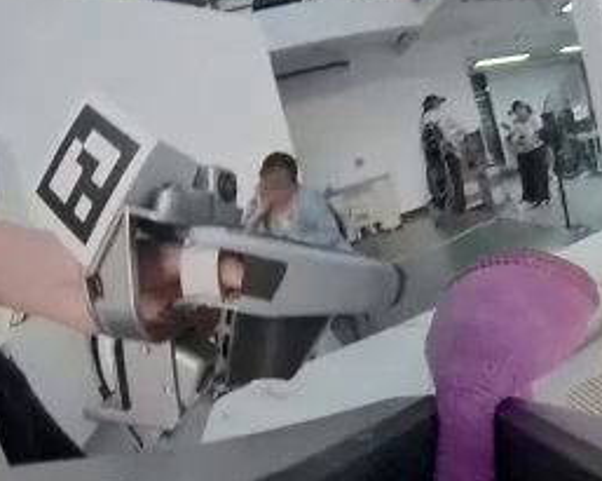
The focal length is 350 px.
closer one? the surface at (329, 231) / the surface at (214, 172)
The surface at (214, 172).
The cloth at (511, 308): more than 0.7 feet from the lens or not? (Y/N)
N.
What depth would a depth sensor at the camera report for the surface at (190, 64)? Write numbers in words.
Seven feet.
